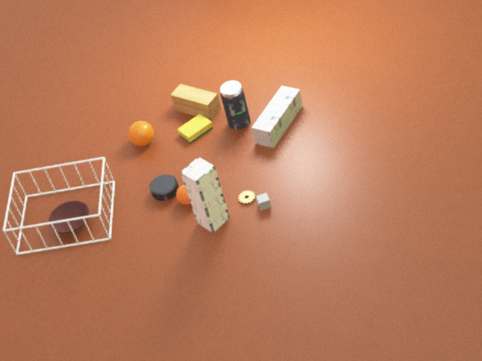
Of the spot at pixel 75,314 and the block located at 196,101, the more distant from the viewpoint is the block located at 196,101.
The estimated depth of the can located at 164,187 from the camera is 2.72 m.
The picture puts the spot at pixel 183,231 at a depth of 2.63 m.
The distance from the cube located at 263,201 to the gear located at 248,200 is 0.07 m.
